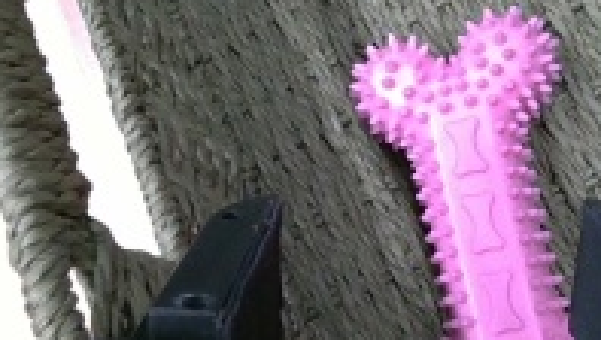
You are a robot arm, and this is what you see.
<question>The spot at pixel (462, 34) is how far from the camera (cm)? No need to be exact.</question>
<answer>20 cm</answer>
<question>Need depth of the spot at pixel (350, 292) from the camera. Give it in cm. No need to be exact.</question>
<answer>20 cm</answer>
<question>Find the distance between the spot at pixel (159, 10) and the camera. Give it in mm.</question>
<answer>220 mm</answer>
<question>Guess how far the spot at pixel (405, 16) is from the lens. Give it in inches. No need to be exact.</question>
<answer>8 in</answer>
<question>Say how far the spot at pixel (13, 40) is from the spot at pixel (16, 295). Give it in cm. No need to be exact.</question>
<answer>15 cm</answer>
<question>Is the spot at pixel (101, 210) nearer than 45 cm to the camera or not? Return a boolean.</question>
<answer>True</answer>
